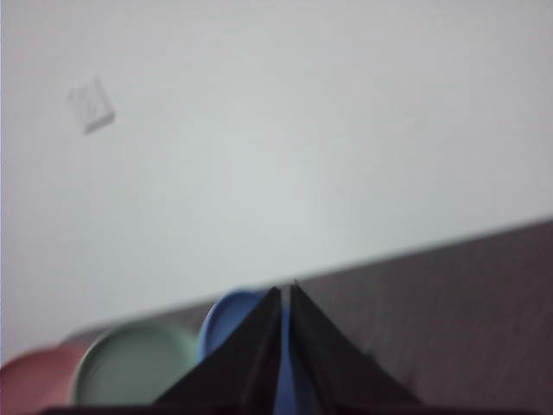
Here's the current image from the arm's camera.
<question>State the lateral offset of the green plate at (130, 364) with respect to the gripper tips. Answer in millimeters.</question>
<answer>About 171 millimeters left.</answer>
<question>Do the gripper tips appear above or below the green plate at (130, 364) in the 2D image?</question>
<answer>In the 2D image, the gripper tips are above the green plate at (130, 364).</answer>
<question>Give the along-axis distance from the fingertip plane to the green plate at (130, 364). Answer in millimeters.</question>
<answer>I'd say 241 millimeters.</answer>
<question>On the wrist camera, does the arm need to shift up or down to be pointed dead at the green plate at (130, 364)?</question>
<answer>Go down.</answer>
